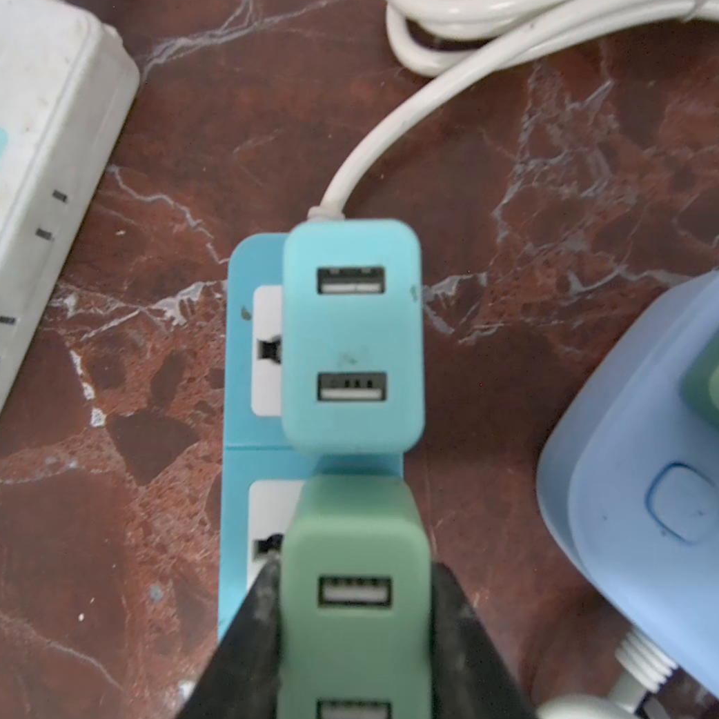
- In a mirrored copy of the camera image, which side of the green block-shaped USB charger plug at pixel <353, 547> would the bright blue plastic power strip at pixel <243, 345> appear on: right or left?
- right
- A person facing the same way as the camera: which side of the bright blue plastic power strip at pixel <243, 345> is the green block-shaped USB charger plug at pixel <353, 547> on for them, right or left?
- right
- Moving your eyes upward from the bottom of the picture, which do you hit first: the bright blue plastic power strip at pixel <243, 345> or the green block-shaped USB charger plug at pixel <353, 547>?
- the green block-shaped USB charger plug
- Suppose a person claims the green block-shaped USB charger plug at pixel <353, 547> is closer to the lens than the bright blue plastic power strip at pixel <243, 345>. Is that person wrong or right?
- right
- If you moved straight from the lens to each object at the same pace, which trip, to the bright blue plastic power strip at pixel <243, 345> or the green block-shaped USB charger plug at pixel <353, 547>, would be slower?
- the bright blue plastic power strip
